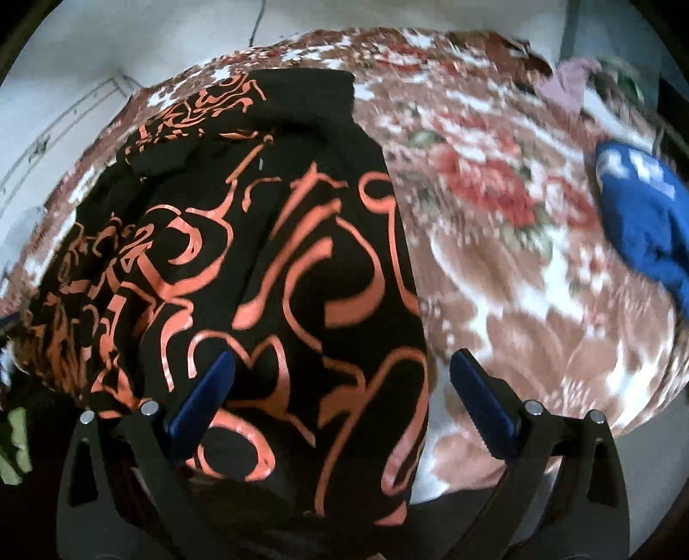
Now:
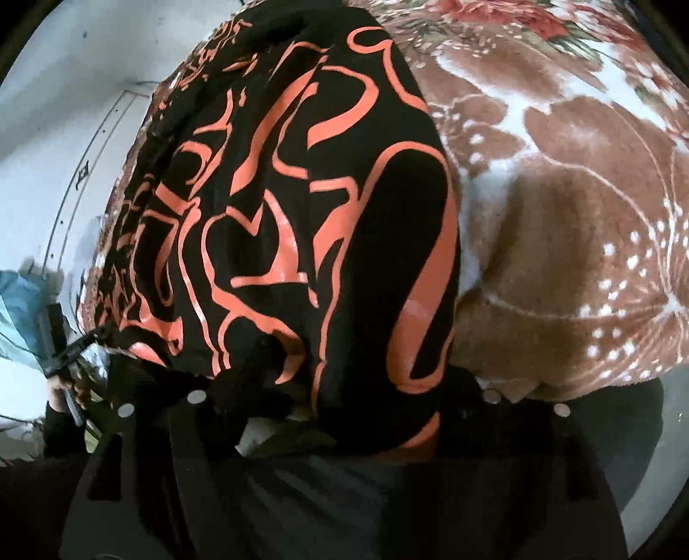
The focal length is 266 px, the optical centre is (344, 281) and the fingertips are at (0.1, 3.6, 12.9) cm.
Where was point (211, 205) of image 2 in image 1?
[203, 315]
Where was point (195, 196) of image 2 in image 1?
[186, 298]
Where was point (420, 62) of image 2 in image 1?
[415, 235]
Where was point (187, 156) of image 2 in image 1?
[176, 234]
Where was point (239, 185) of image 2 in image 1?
[244, 323]
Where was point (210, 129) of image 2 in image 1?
[205, 216]
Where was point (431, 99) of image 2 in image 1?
[420, 288]
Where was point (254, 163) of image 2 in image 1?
[262, 305]
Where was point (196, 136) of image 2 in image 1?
[188, 214]
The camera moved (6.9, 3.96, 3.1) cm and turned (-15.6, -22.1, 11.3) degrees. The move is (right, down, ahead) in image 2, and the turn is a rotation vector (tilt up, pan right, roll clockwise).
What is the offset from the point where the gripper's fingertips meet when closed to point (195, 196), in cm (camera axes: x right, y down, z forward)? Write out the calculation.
Same point in image 1: (186, 298)
Lens distortion: noticeable, but triangulation still works here
With the camera's turn undone = (186, 298) rotated by (15.6, 22.1, -11.3) degrees = (302, 245)
Parallax in x = 302 - 195 = 107 px
Pixels from centre = 302 - 344 = -42 px
Depth = (focal length * move right - pixels from centre * move ahead) / parallax = (266 * 6.9 - (-42) * 3.1) / 107 = (1835.4 - (-130.2)) / 107 = 1965.6 / 107 = 18.4 cm
Right of the camera ≈ -12.1 cm
Down from the camera ≈ -6.9 cm
Offset = (right, down, depth) - fingertips = (-12.1, -6.9, 18.4) - (0.1, 3.6, 12.9) = (-12.2, -10.5, 5.5) cm
Between the fingers? no
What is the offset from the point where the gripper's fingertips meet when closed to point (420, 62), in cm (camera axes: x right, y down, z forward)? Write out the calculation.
Same point in image 1: (415, 235)
Lens distortion: too large to triangulate
Depth by eye ≈ 12.7 cm
Right of the camera ≈ 5.1 cm
Down from the camera ≈ -14.7 cm
Offset = (right, down, depth) - fingertips = (5.1, -14.7, 12.7) - (0.1, 3.6, 12.9) = (5.0, -18.3, -0.2) cm
Between the fingers? no
